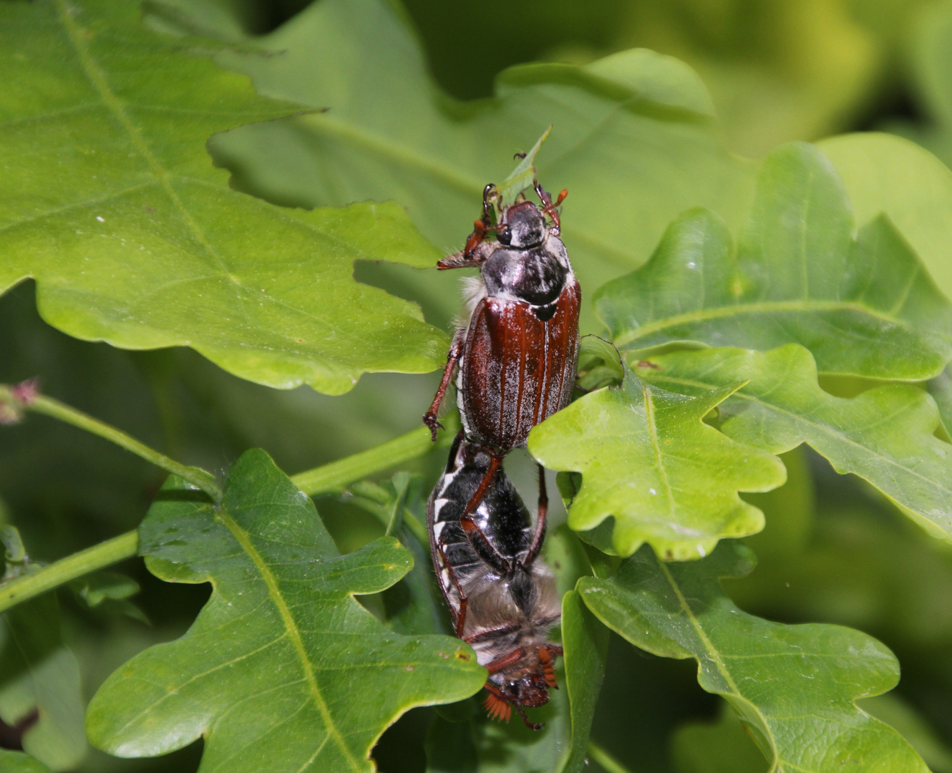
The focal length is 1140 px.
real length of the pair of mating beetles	5 centimetres
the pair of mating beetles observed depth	12 centimetres
